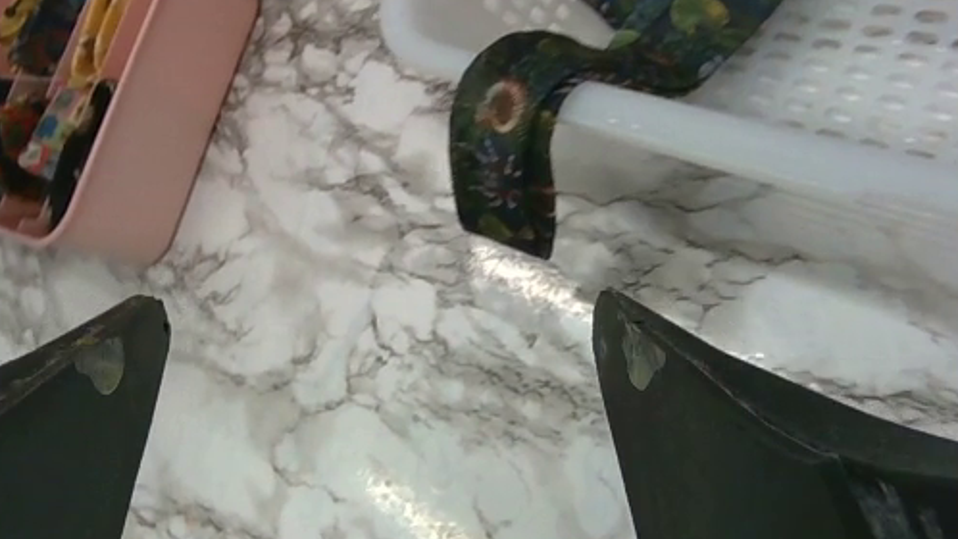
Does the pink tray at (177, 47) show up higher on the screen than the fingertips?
yes
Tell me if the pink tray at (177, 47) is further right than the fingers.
no
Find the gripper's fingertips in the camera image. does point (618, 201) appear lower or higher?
higher
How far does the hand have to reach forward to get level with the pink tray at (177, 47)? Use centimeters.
31.8 centimeters
